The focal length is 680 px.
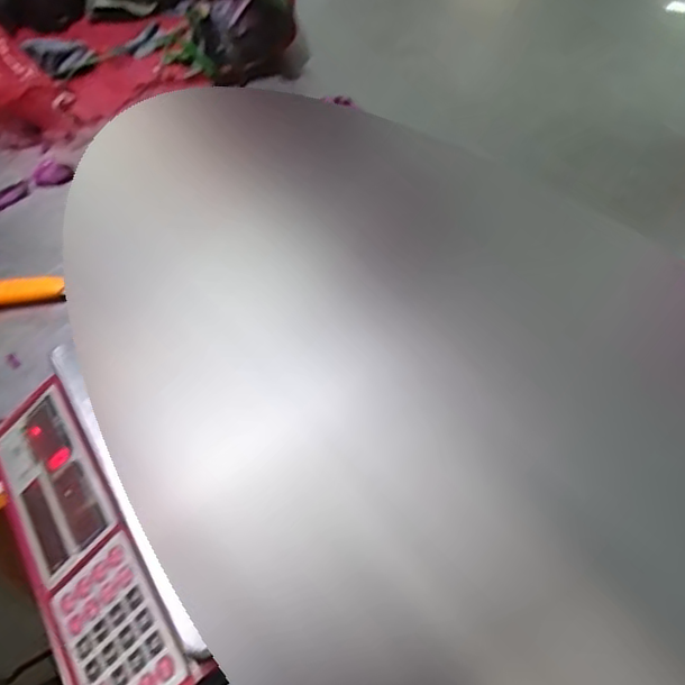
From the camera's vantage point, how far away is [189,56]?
105.4cm

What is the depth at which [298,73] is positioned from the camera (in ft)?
3.45

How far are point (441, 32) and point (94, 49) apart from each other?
0.59 meters

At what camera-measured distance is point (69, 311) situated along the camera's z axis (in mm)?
755

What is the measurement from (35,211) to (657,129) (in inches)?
32.87

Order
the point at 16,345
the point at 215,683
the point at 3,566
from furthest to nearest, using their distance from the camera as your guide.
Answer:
the point at 3,566, the point at 16,345, the point at 215,683

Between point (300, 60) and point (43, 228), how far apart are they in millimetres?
477

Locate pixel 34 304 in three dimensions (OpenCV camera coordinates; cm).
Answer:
(-34.8, -4.3, 75.7)

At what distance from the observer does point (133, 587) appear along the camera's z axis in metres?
0.49

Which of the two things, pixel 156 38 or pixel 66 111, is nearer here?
pixel 66 111

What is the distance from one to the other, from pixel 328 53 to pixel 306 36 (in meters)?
0.04

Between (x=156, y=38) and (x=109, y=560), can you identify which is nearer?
(x=109, y=560)

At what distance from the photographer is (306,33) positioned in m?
1.05

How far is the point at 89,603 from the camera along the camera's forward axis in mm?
497

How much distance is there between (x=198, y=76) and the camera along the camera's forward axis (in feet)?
3.38

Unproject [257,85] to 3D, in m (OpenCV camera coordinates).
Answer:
(-0.132, -0.398, 1.038)

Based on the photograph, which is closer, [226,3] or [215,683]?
[215,683]

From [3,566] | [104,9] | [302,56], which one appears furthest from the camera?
[104,9]

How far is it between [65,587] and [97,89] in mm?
794

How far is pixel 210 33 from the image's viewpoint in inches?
39.19

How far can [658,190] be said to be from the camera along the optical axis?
0.85m

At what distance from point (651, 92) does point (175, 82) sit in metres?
0.69

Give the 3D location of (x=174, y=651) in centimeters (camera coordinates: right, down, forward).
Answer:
(-11.2, 20.5, 45.9)
